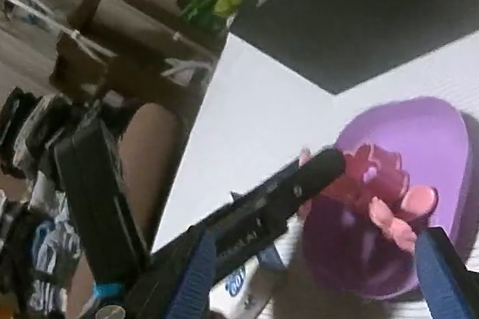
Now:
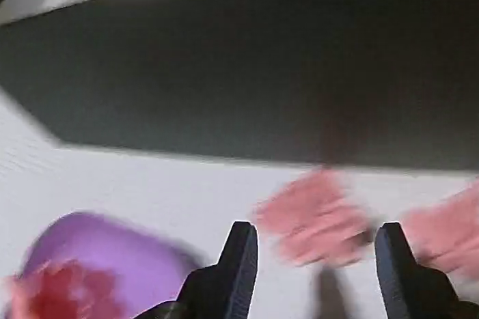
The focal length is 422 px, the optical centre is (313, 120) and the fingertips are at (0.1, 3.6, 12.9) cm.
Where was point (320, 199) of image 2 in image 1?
out of view
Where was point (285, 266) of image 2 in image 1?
out of view
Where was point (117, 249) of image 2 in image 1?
[400, 123]
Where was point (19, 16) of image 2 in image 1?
out of view
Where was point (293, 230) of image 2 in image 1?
out of view
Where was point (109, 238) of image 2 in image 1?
[394, 115]
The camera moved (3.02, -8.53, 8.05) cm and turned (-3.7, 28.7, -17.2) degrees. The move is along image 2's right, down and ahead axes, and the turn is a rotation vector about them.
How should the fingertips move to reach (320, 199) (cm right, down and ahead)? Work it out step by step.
Match in image 1: out of view, so can't triangulate
Depth by eye: about 16.5 cm
Right of the camera = (x - centre x) * depth / focal length = (320 - 313) * 16.5 / 422 = 0.3 cm
Down from the camera = (y - centre y) * depth / focal length = (199 - 120) * 16.5 / 422 = 3.1 cm
Offset = (right, down, depth) - fingertips = (0.3, 3.1, 16.5) - (0.1, 3.6, 12.9) = (0.2, -0.5, 3.6) cm
Between the fingers? no
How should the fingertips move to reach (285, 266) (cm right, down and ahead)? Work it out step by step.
Match in image 1: out of view, so can't triangulate
Depth by eye: about 18.3 cm
Right of the camera: about -1.3 cm
Down from the camera: about 6.6 cm
Offset = (right, down, depth) - fingertips = (-1.3, 6.6, 18.3) - (0.1, 3.6, 12.9) = (-1.4, 3.0, 5.4) cm
Between the fingers? no
